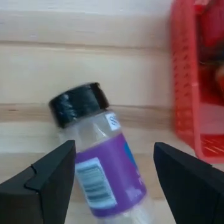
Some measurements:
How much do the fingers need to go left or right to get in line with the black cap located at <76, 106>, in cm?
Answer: Maybe 2.4 cm to the left.
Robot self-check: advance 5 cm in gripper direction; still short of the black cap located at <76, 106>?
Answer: no
